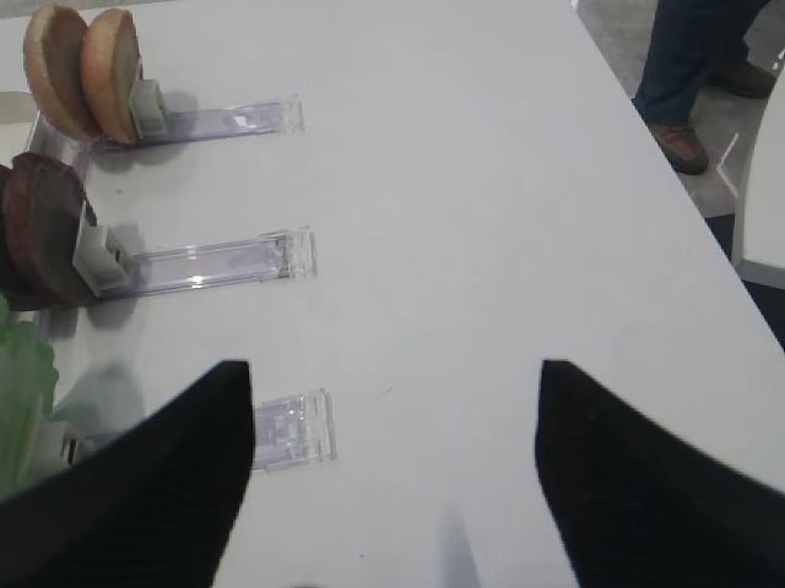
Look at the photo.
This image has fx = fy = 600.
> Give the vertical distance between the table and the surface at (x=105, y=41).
88 mm
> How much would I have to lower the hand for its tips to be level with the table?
208 mm
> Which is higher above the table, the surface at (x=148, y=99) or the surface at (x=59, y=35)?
The surface at (x=59, y=35)
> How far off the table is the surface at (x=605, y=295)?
0 mm
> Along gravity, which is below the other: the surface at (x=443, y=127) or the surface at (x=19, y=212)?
The surface at (x=443, y=127)
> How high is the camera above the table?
323 mm
